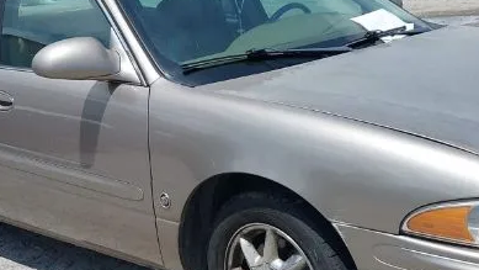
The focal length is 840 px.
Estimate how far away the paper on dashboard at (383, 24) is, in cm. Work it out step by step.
Opposite edges: (351, 19), (414, 27)
Actual span ≈ 30.6 cm
Span in the image = sqrt((414 - 351)^2 + (27 - 19)^2) = 64 px
Depth = focal length * actual span / span in the image = 840 * 30.6 / 64 = 401.6 cm
